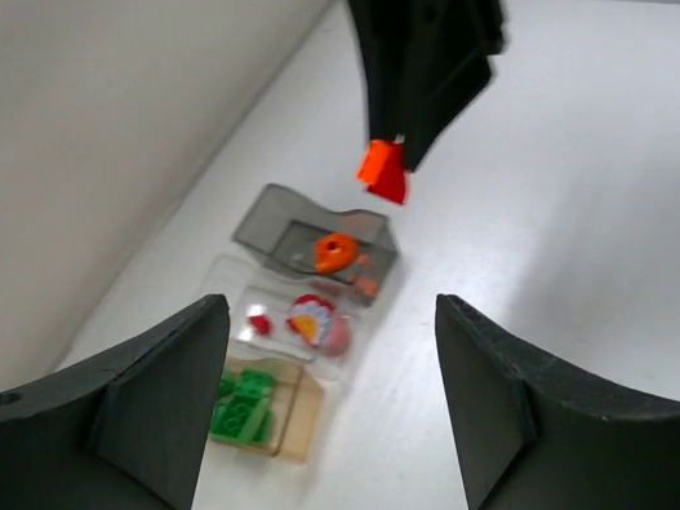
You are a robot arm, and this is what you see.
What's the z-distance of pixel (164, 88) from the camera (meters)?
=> 0.652 meters.
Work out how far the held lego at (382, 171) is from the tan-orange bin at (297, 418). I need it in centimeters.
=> 29.8 centimeters.
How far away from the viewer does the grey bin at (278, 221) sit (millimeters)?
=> 597 millimeters.
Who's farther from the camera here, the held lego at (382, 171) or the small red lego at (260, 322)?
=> The small red lego.
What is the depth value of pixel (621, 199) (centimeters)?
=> 49.0 centimeters.
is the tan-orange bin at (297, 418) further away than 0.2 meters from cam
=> Yes.
